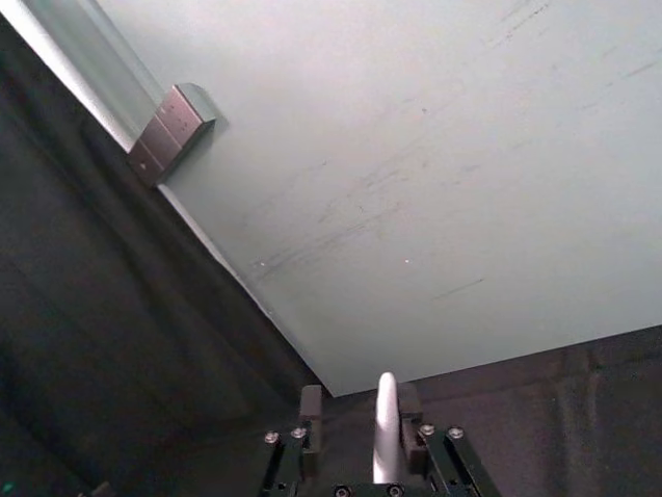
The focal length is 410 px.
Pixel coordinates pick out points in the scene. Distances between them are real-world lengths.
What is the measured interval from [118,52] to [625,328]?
3.516 ft

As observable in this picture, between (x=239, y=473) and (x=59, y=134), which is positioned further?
(x=59, y=134)

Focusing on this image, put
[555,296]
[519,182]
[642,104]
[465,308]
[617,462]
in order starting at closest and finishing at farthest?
[617,462], [642,104], [519,182], [555,296], [465,308]

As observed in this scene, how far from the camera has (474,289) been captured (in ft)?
2.421

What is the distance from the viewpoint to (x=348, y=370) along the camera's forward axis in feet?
3.266

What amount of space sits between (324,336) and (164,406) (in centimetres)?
39.4

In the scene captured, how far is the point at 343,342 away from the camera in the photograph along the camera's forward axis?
95.7 cm

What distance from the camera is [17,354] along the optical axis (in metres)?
0.785

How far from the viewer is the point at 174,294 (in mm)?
954

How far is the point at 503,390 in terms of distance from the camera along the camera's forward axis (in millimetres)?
371

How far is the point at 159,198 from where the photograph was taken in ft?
3.148

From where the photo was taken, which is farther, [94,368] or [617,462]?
[94,368]

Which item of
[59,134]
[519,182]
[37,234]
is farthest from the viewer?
[59,134]

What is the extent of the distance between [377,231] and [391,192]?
0.085 meters

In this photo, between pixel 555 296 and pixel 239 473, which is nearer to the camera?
pixel 239 473

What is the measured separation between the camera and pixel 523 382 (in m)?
0.365

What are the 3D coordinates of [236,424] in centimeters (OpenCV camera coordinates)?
(-16.4, 30.6, 70.6)

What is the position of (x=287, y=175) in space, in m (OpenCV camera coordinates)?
(-0.085, -0.143, 0.801)

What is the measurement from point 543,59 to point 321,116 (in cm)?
34.5

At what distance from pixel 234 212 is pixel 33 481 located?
24.83 inches

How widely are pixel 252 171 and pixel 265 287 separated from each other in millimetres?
293

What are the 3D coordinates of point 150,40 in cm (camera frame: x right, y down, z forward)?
(-35.3, -40.7, 79.2)

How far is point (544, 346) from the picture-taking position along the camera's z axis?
72.7 centimetres
